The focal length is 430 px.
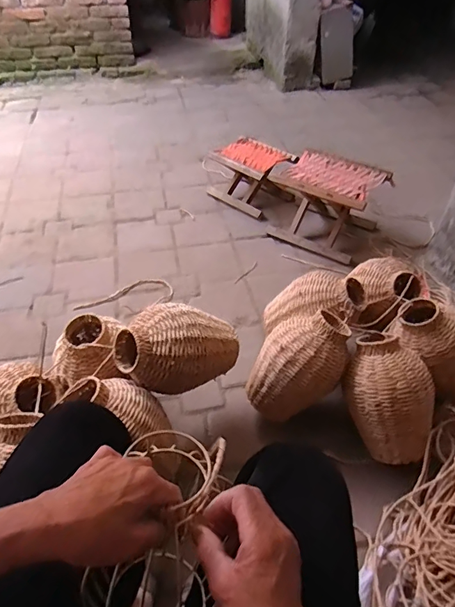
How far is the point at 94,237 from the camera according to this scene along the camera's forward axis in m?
1.577

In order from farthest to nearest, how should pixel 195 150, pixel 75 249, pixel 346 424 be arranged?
pixel 195 150, pixel 75 249, pixel 346 424

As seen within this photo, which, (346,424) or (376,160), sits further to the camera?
(376,160)

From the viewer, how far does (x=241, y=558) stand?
32.8 centimetres

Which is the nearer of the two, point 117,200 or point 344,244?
point 344,244

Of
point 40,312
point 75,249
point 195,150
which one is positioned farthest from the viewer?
point 195,150

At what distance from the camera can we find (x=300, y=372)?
2.875 ft

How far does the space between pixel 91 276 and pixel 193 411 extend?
2.034 feet

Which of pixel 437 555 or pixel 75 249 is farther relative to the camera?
pixel 75 249

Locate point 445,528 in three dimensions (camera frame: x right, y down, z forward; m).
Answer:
(0.384, 0.396, 0.762)

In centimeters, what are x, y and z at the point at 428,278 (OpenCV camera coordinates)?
(67.1, -8.5, 144.2)

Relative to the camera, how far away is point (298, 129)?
240.9cm

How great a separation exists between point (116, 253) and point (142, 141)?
2.858ft

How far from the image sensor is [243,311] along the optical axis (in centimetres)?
130.0

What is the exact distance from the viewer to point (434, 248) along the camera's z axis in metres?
1.452

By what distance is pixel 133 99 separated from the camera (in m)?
2.660

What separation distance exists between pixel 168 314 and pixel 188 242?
78.1 centimetres

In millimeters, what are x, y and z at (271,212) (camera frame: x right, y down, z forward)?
(170, -350, 1670)

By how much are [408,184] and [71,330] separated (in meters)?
1.500

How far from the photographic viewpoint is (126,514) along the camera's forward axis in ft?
1.016

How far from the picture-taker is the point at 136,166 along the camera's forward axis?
194.8 cm

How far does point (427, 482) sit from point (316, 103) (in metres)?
2.302

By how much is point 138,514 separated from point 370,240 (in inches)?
56.78
